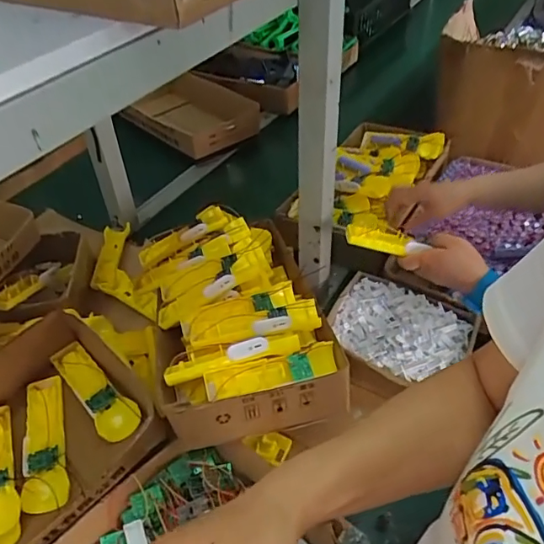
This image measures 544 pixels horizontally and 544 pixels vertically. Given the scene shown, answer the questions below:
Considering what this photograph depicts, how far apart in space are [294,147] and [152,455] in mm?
840

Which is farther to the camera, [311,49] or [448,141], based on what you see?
[448,141]

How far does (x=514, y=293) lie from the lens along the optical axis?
347mm

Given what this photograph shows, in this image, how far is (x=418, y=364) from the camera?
0.682 meters

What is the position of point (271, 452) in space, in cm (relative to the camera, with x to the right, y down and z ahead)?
(-0.1, 23.7, 65.7)

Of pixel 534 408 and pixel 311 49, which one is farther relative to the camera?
pixel 311 49

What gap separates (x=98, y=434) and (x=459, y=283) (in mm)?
489

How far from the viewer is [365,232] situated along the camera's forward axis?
67.2 cm

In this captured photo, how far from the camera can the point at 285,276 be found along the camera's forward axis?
80.8 centimetres

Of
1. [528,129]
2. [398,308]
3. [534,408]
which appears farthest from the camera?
[528,129]

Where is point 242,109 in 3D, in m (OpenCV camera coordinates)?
(-0.063, -0.342, 1.055)

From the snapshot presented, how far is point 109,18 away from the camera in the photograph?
1.110ft

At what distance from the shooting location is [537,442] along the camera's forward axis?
23.1cm

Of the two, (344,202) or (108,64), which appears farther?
(344,202)

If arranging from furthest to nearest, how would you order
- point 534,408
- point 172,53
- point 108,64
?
point 172,53 → point 108,64 → point 534,408

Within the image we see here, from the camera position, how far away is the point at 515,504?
9.06 inches

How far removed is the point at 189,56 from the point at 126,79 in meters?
0.055

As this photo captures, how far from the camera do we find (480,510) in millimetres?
248

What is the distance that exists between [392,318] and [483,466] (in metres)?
0.492

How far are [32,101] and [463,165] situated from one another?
85.5 cm

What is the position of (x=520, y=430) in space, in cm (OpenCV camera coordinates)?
(12.1, 7.7, 24.3)

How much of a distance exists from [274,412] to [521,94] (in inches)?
30.10

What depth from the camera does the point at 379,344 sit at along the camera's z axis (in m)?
0.716
